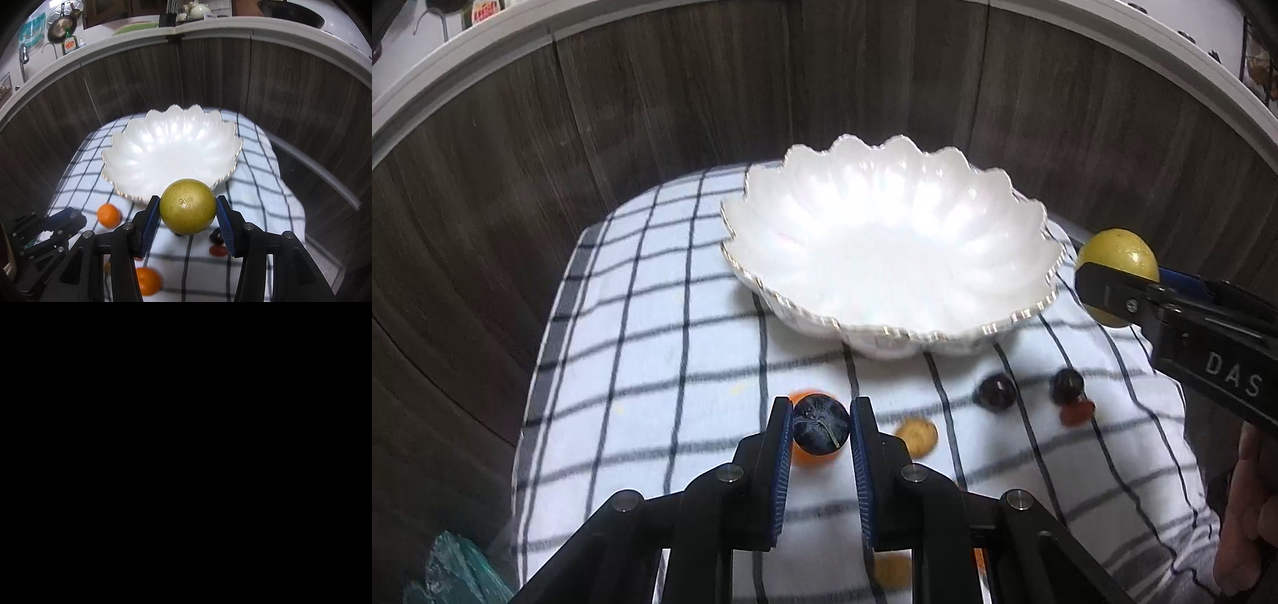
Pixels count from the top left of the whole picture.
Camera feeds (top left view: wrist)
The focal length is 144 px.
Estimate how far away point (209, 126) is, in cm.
33.7
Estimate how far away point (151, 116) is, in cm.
36.4
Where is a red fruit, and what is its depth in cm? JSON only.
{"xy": [217, 250], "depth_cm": 17.0}
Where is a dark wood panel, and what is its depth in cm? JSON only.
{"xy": [209, 76], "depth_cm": 51.1}
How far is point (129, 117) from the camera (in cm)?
49.7
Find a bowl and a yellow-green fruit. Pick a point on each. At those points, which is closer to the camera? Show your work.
Bowl: at (130, 160), depth ≈ 31.7 cm
Yellow-green fruit: at (187, 206), depth ≈ 9.3 cm
Depths: 9.3 < 31.7
Closer to the camera: yellow-green fruit
